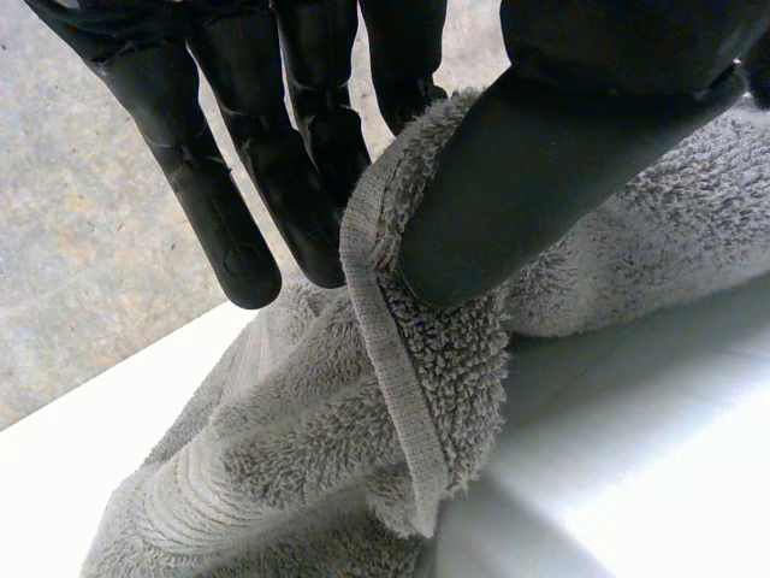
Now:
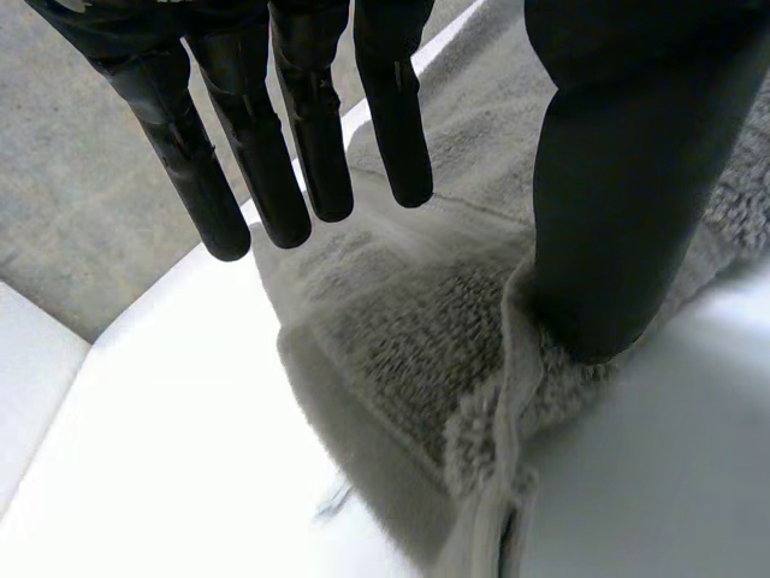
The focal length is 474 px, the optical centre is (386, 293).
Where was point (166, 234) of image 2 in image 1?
[70, 358]
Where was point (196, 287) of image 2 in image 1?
[79, 433]
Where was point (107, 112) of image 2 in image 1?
[40, 233]
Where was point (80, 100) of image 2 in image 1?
[14, 218]
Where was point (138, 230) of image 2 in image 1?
[39, 351]
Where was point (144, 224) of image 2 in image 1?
[48, 345]
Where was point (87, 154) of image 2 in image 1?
[5, 269]
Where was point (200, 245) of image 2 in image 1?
[103, 375]
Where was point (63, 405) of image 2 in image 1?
out of view
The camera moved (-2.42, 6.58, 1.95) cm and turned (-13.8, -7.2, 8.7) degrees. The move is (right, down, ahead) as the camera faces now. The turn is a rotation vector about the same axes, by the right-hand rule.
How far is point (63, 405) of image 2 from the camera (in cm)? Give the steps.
Match in image 1: out of view, so can't triangulate
Estimated depth: about 47.1 cm
